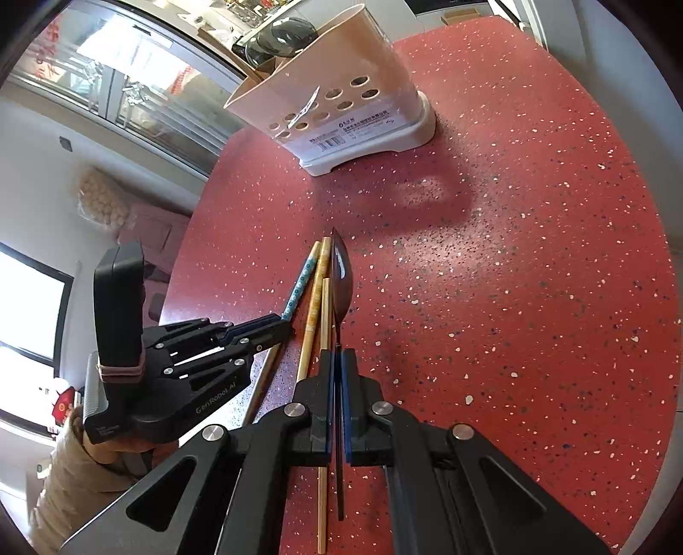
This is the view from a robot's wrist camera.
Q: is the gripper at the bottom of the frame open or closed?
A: The gripper is closed, with its jaws together.
Q: Less than 0.3 meters from the camera: is that where the dark brown spoon at (342, 273) is? (yes/no)
A: yes
Q: Using depth, how far is the point at (485, 129) from the point at (446, 326)?
A: approximately 0.170 meters
Q: Estimate the camera's range to the point at (485, 129).
A: approximately 0.164 meters
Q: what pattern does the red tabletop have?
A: Small light and dark speckles
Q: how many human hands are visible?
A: One hand
